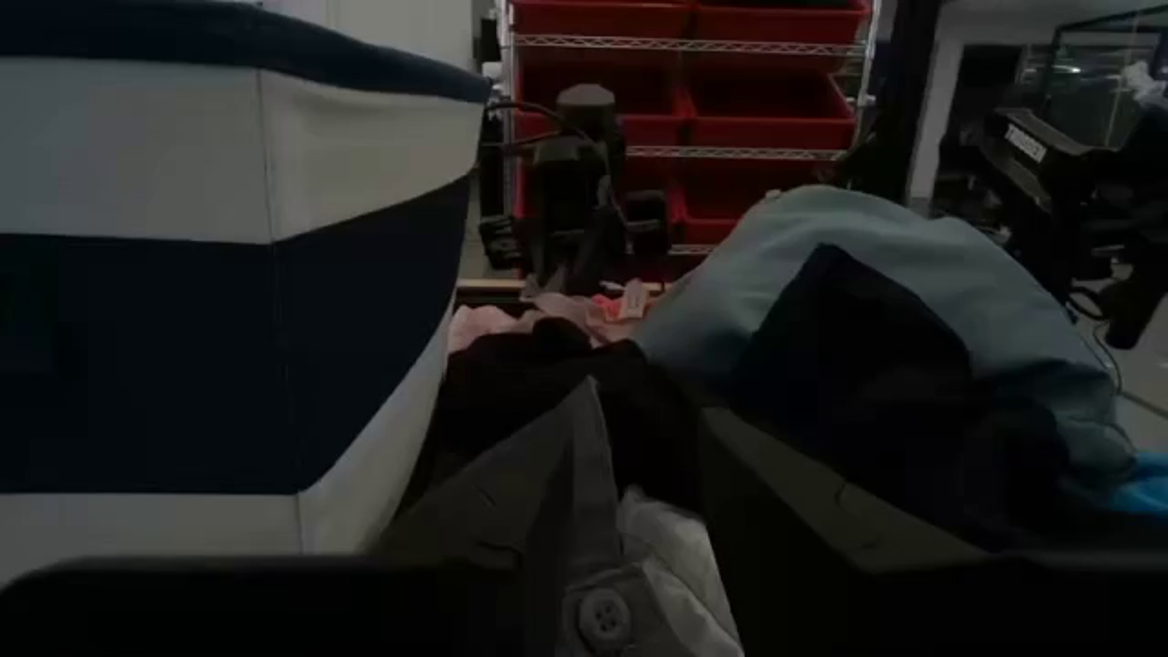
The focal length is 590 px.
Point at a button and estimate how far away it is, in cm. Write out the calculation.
Location: (606, 617)
Endpoints: (579, 619), (630, 619)
Apparent size = 630 - 579 = 51 px
Real size ≈ 1.6 cm
Depth = focal length × real size / apparent size = 590 × 1.6 / 51 = 18.5 cm
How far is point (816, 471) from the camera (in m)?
0.079
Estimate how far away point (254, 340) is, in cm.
12.8
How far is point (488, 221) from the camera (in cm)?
58.3
